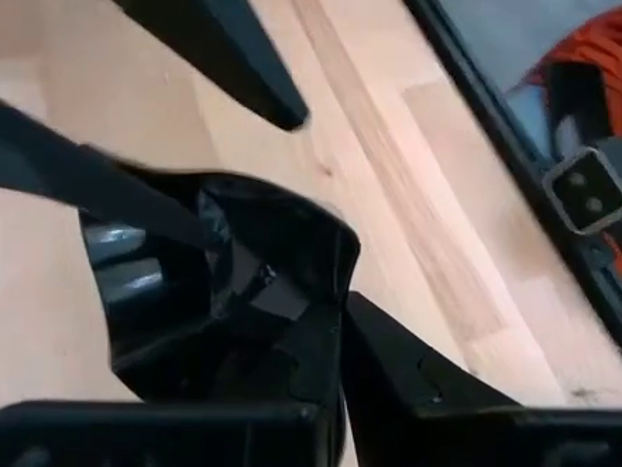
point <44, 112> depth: 28.6 centimetres.
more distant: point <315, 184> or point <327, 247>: Point <315, 184>.
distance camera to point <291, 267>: 12.1 centimetres.
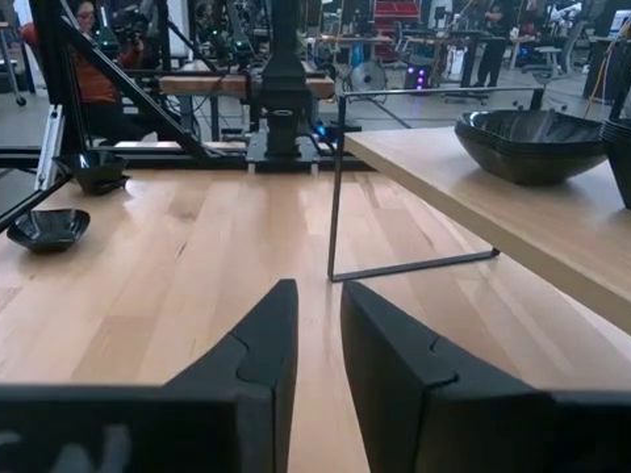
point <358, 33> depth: 402.0 centimetres.
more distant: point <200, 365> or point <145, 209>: Point <145, 209>.
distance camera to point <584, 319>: 43.4 centimetres.
